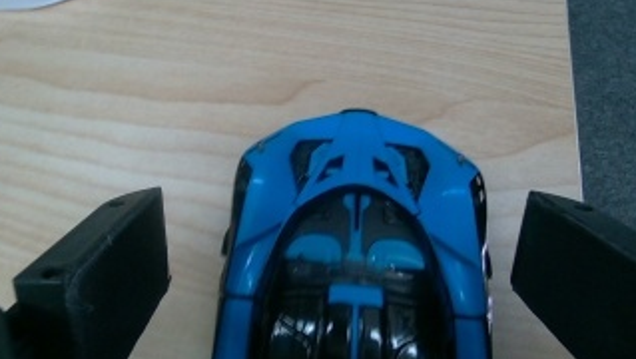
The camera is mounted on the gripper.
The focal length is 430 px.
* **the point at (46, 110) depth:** 158mm
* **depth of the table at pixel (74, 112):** 158mm
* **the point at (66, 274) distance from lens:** 61mm
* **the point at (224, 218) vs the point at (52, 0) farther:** the point at (52, 0)
